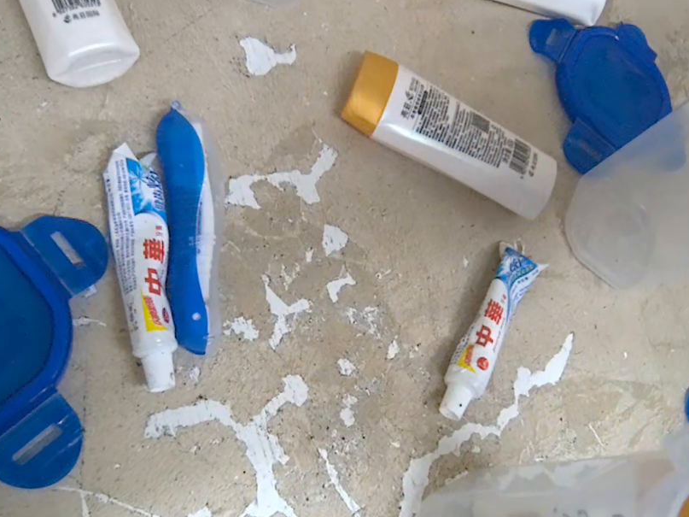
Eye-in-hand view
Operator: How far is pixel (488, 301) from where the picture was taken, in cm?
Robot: 29.0
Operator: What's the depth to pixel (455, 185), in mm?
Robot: 326
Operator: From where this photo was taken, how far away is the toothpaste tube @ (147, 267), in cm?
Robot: 23.2
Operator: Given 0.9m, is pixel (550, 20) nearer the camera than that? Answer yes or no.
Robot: Yes
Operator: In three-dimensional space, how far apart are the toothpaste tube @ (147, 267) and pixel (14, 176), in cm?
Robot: 7.0
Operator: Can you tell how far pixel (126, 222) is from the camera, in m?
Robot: 0.242
